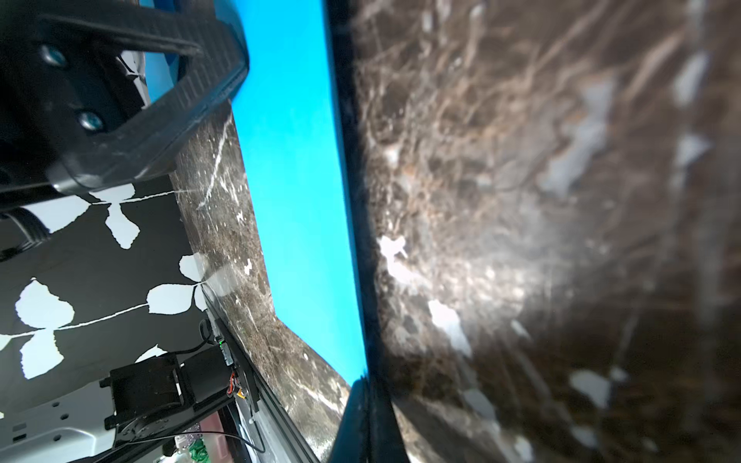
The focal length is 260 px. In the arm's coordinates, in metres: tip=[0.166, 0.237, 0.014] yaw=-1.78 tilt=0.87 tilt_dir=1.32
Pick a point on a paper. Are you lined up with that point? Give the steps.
Paper: pixel (301, 180)
Going straight down, the gripper lands at: (381, 374)
Gap right in the image ≈ -0.037 m
Gap up in the image ≈ 0.064 m
Image right, in the arm's axes = (cos(yaw), sin(yaw)) = (cos(-1.78), sin(-1.78)) = (-0.208, -0.978)
Image up, in the arm's axes = (-sin(yaw), cos(yaw)) = (0.978, -0.208)
Move = gap right × image right + gap up × image up = -0.037 × (-0.208, -0.978) + 0.064 × (0.978, -0.208) = (0.070, 0.023) m
Goal = tip + move = (0.166, 0.237) + (0.070, 0.023) = (0.236, 0.260) m
Length of the move = √(0.070² + 0.023²) = 0.074 m
Lined up (within 0.02 m)? 0.074 ≥ 0.02, so no
